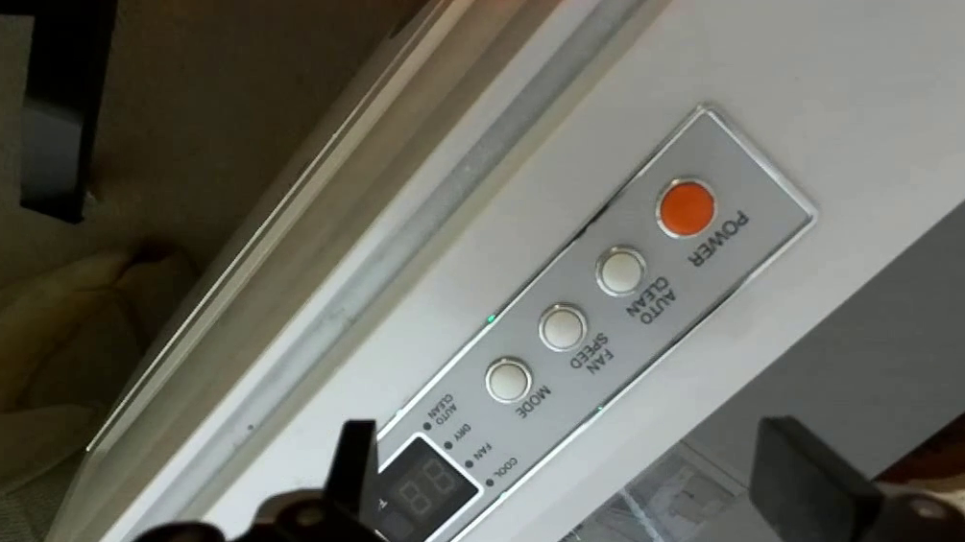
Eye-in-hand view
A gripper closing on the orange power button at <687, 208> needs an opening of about 1.7 centimetres.
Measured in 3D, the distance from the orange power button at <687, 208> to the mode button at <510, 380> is 7.7 centimetres.
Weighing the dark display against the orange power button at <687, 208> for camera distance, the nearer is the orange power button.
